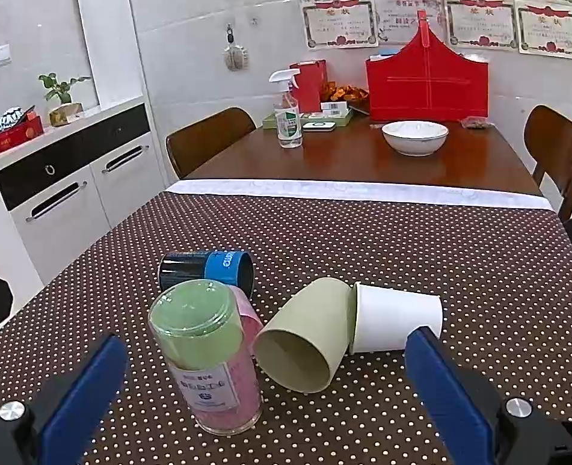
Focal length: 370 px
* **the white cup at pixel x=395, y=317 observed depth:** 334 mm
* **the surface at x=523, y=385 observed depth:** 288 mm
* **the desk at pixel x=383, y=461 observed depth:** 256 mm
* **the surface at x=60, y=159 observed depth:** 1235 mm
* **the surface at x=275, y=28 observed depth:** 1326 mm
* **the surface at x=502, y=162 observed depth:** 770 mm
